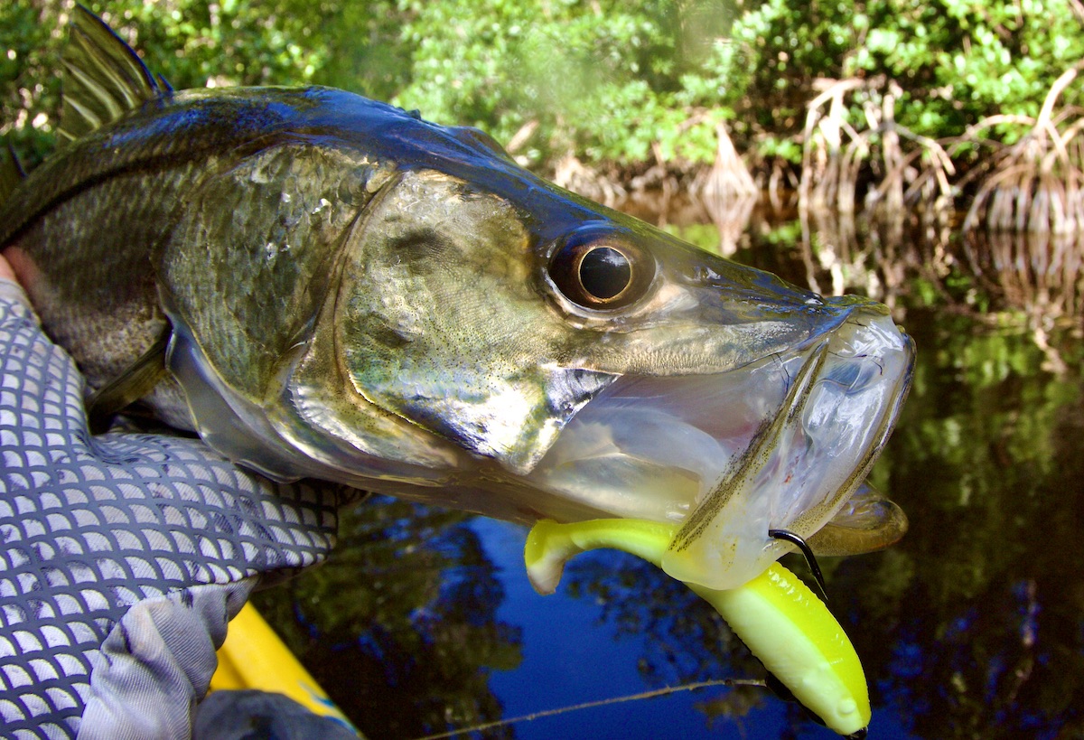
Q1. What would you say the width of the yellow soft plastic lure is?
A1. 1.7 centimeters

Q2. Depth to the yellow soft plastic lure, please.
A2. 28.4 centimeters

